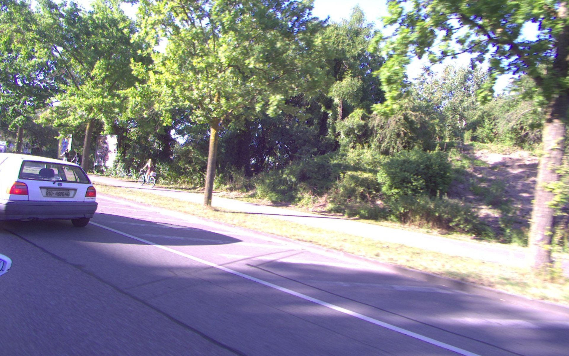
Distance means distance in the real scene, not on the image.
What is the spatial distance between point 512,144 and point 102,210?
23620 millimetres

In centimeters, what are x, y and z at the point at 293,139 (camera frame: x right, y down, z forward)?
(55, -326, 2144)

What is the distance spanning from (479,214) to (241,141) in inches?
655

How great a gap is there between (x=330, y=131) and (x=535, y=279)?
54.6 feet

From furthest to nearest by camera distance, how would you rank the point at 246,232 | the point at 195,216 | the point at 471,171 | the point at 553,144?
the point at 471,171, the point at 195,216, the point at 246,232, the point at 553,144

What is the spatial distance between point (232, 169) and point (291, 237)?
41.5 feet

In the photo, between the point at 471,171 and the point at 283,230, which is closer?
the point at 283,230

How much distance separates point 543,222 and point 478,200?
915cm

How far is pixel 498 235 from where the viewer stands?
12122 millimetres

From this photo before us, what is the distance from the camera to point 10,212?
484cm

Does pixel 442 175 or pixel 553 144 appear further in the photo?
pixel 442 175

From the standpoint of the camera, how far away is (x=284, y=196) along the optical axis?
1703 cm

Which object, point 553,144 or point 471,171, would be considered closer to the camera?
point 553,144

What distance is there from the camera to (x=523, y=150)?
62.9 ft

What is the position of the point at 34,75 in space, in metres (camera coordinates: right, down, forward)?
(-15.83, -6.68, 18.40)

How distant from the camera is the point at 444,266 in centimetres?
686

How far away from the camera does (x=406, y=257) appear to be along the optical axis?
24.4ft

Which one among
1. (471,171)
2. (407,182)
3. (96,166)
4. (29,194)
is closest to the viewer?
(29,194)

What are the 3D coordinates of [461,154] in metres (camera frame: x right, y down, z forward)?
(11.12, -1.93, 18.50)

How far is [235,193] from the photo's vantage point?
1789cm

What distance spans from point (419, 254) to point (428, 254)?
287 millimetres

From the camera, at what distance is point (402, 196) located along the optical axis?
1417cm

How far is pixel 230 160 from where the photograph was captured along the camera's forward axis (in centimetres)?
2172
